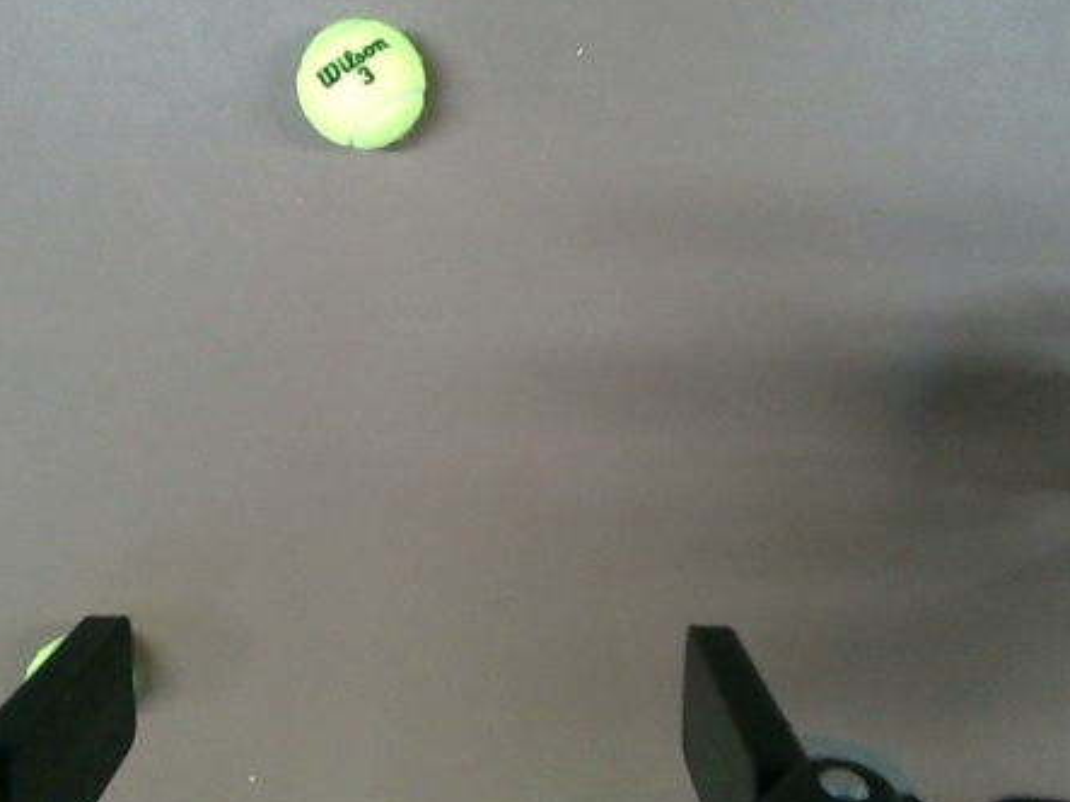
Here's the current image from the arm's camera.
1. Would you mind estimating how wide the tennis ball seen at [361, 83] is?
6.7 cm.
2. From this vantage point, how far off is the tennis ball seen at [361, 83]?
48.0 cm.
